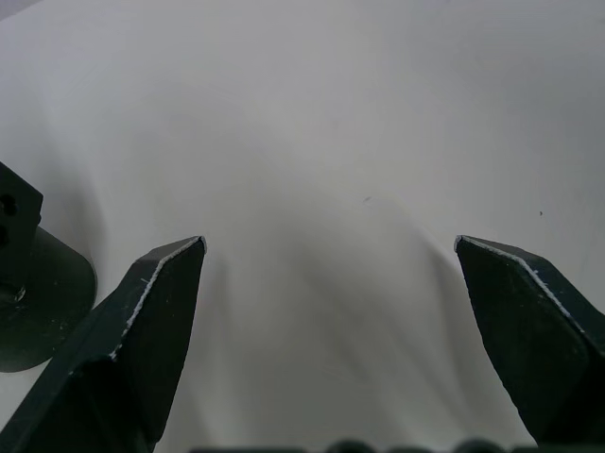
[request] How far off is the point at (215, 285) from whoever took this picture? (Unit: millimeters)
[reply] 131 mm.
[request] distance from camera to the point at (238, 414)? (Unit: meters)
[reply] 0.106 m.
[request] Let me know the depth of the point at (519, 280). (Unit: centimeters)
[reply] 7.1 cm.
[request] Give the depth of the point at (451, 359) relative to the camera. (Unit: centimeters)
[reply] 10.6 cm.
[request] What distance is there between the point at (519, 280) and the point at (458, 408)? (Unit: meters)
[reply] 0.048 m.
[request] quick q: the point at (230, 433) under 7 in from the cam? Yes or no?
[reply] Yes.
